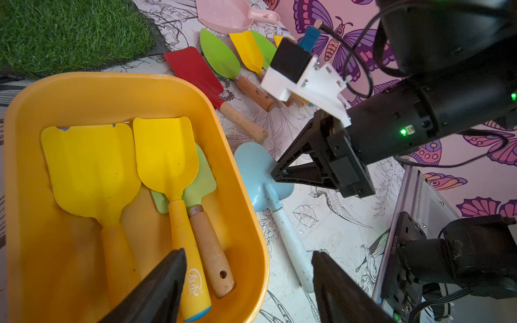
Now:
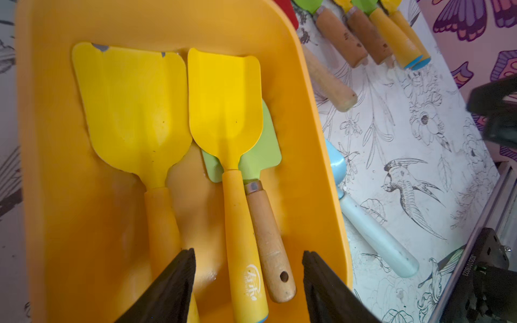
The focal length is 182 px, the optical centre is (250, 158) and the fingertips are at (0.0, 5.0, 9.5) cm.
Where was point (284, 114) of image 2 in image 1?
[212, 152]
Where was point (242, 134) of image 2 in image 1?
[184, 172]
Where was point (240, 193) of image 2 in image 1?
[183, 217]
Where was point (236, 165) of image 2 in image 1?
[179, 196]
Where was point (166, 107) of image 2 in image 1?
[118, 162]
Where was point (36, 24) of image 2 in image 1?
[18, 122]
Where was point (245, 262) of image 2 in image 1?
[188, 268]
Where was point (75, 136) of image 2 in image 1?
[42, 194]
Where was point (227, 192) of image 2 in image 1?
[172, 218]
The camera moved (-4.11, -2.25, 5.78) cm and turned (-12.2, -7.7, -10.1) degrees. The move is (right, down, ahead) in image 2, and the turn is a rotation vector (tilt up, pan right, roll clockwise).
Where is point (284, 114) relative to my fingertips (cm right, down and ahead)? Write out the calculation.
In image 1: (212, 152)
Lens distortion: small
Without the rotation = (212, 152) rotated by (12.2, 7.7, 10.1) degrees = (241, 108)
Disparity in x = 241 - 284 = -43 px
Pixels from centre = 241 - 250 = -9 px
Depth = (focal length · move right - pixels from centre · move ahead) / disparity = (182 · (-4.11) - (-9) · 5.78) / (-43) = (-748.02 - (-52.02)) / (-43) = -696 / (-43) = 16.2 cm
Right of the camera ≈ 3.1 cm
Down from the camera ≈ -3.6 cm
Offset = (right, down, depth) - fingertips = (3.1, -3.6, 16.2) - (0.0, 5.0, 9.5) = (3.1, -8.6, 6.7) cm
Would the fingertips close on that exact spot? no
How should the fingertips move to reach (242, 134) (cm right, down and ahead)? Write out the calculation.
In image 1: (184, 172)
Lens distortion: small
Without the rotation = (184, 172) rotated by (12.2, 7.7, 10.1) degrees = (212, 124)
Disparity in x = 212 - 242 = -30 px
Pixels from centre = 212 - 250 = -38 px
Depth = (focal length · move right - pixels from centre · move ahead) / disparity = (182 · (-4.11) - (-38) · 5.78) / (-30) = (-748.02 - (-219.64)) / (-30) = -528.38 / (-30) = 17.6 cm
Right of the camera ≈ -0.8 cm
Down from the camera ≈ -2.1 cm
Offset = (right, down, depth) - fingertips = (-0.8, -2.1, 17.6) - (0.0, 5.0, 9.5) = (-0.8, -7.1, 8.1) cm
Would the fingertips close on that exact spot? no
